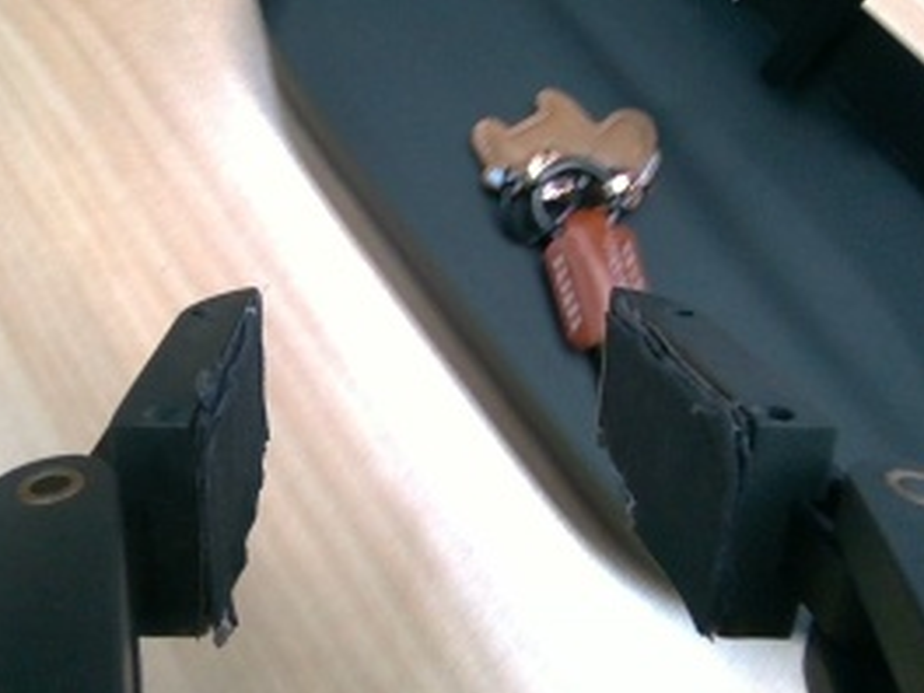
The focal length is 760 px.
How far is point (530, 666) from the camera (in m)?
0.195
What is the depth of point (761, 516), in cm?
7.0
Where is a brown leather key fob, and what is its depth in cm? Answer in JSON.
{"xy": [589, 257], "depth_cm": 22.2}
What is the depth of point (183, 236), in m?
0.235
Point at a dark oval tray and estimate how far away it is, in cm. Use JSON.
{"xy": [852, 225], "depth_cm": 23.5}
